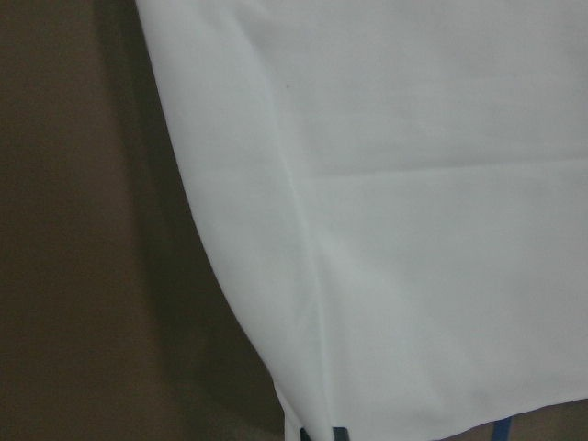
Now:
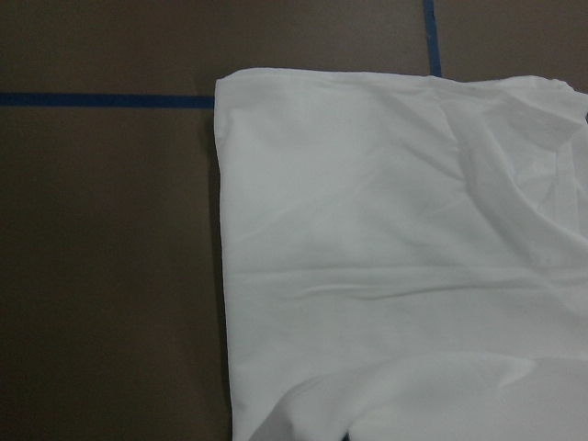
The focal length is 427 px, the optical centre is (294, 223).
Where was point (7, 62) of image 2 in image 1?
out of view
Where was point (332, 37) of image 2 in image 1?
out of view
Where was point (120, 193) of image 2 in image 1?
out of view
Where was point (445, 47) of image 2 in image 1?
out of view
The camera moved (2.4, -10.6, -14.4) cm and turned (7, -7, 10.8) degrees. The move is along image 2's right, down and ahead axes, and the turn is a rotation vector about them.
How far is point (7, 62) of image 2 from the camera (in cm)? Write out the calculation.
Match in image 1: out of view, so can't triangulate
Estimated depth ≈ 30.8 cm
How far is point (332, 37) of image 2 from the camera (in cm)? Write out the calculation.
Match in image 1: out of view, so can't triangulate
Estimated depth ≈ 35.5 cm
